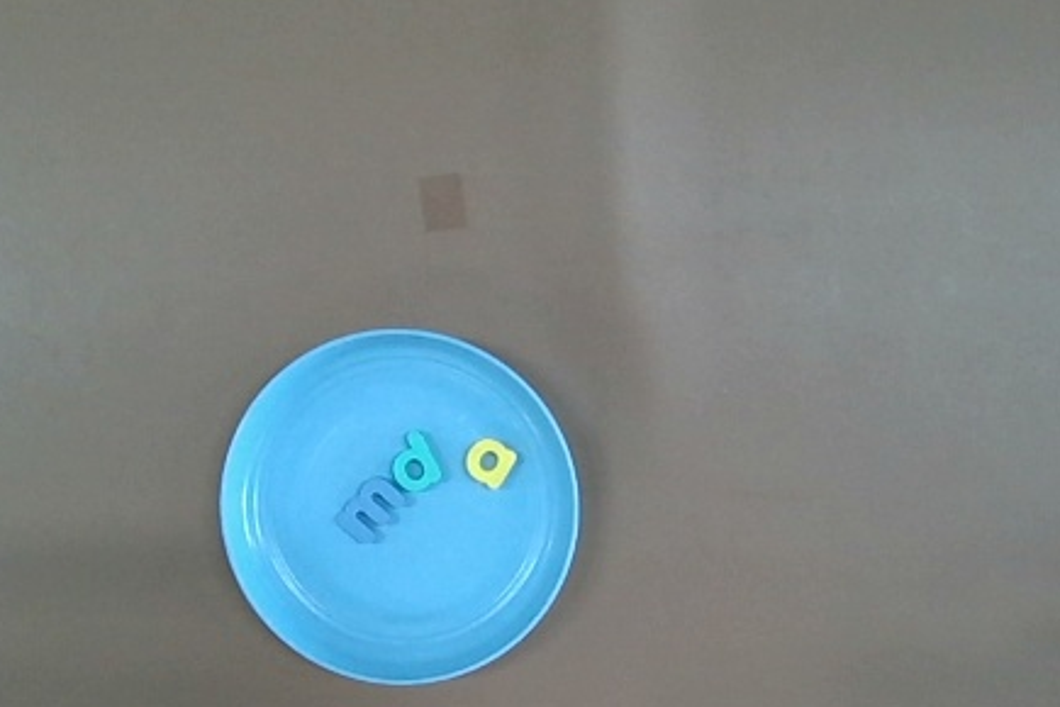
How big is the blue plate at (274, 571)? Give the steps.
Physical span ≈ 20.0 cm
Opposite edges: (220, 507), (581, 507)
Span in pixels = 581 - 220 = 361 px
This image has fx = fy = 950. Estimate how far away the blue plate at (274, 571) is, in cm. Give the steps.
Depth = focal length * physical span / span in pixels = 950 * 20.0 / 361 = 52.6 cm
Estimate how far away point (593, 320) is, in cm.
53.4
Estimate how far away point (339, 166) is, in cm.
52.4
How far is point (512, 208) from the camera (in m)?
0.53
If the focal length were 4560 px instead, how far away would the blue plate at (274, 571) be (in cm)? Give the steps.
Depth = focal length * physical span / span in pixels = 4560 * 20.0 / 361 = 252.6 cm
